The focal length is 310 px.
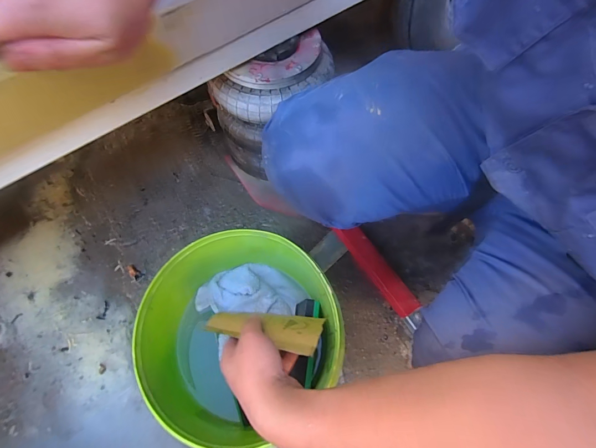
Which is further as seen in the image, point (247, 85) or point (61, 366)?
point (61, 366)

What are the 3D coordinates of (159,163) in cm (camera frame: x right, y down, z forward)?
(-34.2, -15.0, 77.7)

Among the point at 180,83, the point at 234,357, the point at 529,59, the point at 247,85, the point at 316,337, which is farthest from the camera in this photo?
the point at 247,85

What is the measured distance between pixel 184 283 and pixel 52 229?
459mm

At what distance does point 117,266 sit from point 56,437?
1.037 feet

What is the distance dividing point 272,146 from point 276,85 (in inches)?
7.40

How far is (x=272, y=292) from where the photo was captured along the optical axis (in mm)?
527

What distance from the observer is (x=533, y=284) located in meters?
0.306

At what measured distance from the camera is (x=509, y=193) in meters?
0.307

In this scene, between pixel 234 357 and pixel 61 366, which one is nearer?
pixel 234 357

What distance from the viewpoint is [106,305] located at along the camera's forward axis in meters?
0.659

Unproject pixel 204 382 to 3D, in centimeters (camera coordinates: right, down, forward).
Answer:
(-20.4, 34.5, 68.4)

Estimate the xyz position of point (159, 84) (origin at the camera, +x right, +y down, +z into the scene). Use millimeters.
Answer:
(-187, -190, 425)

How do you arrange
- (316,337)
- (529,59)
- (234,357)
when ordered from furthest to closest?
(316,337) > (234,357) > (529,59)

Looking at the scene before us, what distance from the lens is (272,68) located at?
0.512 m

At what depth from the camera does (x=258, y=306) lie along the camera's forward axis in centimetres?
50.3

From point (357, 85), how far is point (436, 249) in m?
0.463

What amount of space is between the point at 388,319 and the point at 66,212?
769 mm

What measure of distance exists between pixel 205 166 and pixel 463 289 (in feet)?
2.064

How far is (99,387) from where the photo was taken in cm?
59.2

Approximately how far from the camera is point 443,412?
216 millimetres

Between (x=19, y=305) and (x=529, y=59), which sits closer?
(x=529, y=59)

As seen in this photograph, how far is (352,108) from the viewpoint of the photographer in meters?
0.350
